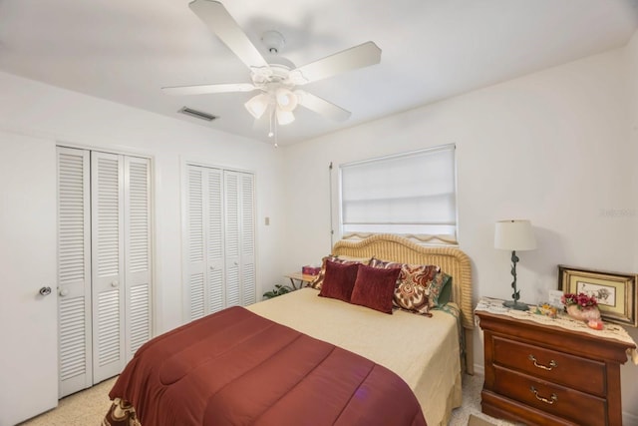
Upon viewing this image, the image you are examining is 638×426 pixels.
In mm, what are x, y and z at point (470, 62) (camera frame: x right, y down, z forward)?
(1120, -1116, 1848)

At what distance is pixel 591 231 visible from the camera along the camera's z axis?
181cm

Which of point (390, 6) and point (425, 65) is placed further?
point (425, 65)

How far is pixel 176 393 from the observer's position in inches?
48.1

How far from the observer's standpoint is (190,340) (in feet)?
5.23

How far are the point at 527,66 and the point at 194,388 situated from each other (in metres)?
3.05

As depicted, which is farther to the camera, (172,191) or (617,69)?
(172,191)

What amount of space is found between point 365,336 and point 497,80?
2338mm

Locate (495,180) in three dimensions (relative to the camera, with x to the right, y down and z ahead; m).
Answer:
(1.56, -0.29, 2.20)

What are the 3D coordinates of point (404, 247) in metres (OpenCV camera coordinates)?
(0.92, 0.37, 2.68)

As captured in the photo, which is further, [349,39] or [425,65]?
[425,65]

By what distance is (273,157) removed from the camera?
12.7 ft

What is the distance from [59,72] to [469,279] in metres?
3.75

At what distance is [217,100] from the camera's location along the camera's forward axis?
2393 mm

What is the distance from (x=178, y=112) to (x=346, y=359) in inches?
110

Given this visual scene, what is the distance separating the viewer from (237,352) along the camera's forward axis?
1464 mm

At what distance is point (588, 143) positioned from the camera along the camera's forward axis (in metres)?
1.83

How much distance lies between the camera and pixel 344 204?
3.31 m

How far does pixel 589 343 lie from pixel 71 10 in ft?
11.5

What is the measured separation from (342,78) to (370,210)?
1.56 metres

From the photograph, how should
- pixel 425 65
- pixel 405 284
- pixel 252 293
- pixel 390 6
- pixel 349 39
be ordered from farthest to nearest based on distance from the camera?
pixel 252 293 → pixel 405 284 → pixel 425 65 → pixel 349 39 → pixel 390 6

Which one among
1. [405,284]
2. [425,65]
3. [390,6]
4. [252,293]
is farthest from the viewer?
[252,293]

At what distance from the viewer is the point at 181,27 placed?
146 cm
